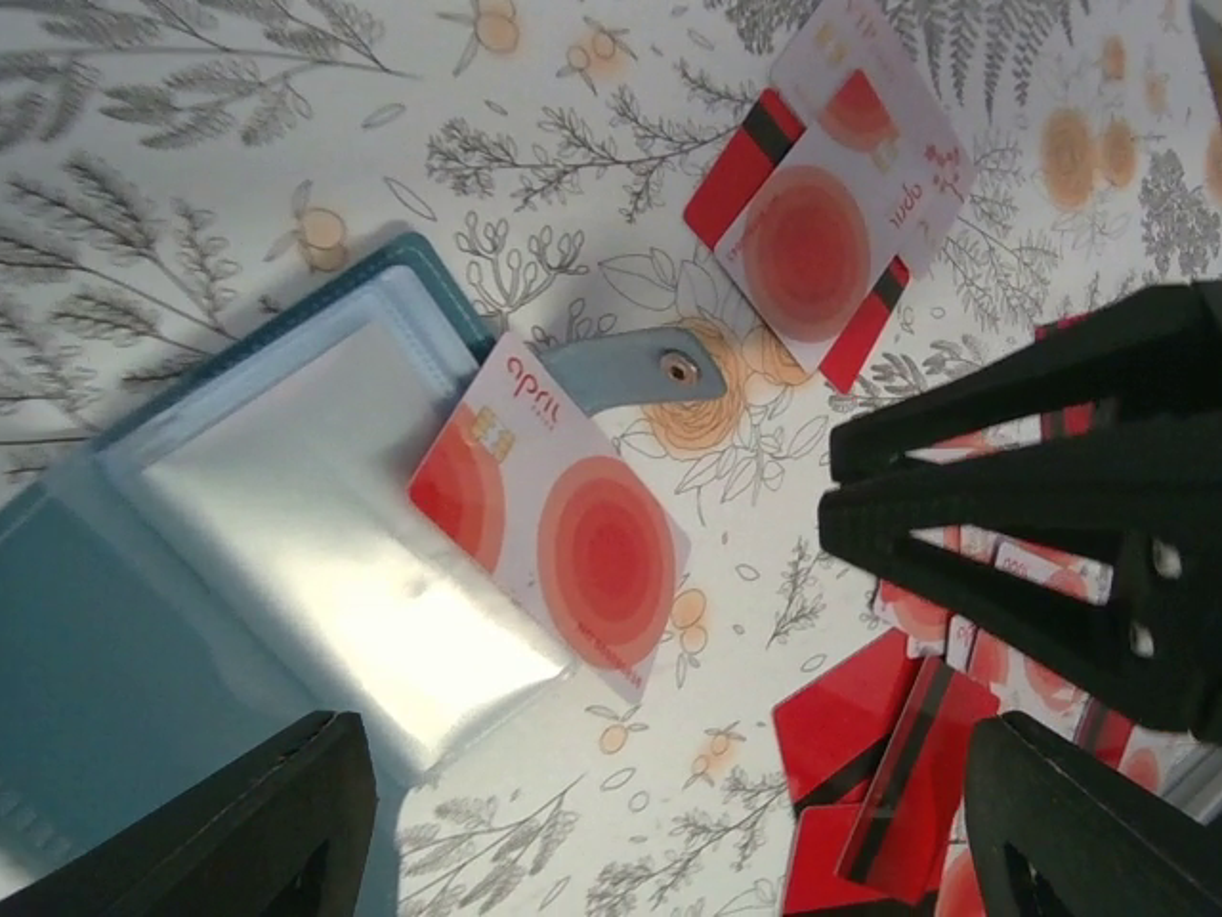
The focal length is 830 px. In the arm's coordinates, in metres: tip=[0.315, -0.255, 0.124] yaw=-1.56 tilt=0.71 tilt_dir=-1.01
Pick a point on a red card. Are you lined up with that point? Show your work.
Red card: at (835, 717)
Spot straight below the gripper: (393, 587)
Gap right in the picture ~ 0.153 m
Gap up in the picture ~ -0.072 m
Picture right, in the arm's axes = (cos(yaw), sin(yaw)) = (cos(-1.56), sin(-1.56)) = (0.011, -1.000)
Picture up, in the arm's axes = (-sin(yaw), cos(yaw)) = (1.000, 0.011)
Move = gap right * picture right + gap up * picture up = 0.153 * (0.011, -1.000) + (-0.072) * (1.000, 0.011) = (-0.070, -0.154) m
New position = tip + move = (0.315, -0.255) + (-0.070, -0.154) = (0.245, -0.409) m
Length of the move = sqrt((-0.070)**2 + (-0.154)**2) = 0.169 m
Lined up (within 0.02 m)? 0.169 >= 0.02, so no
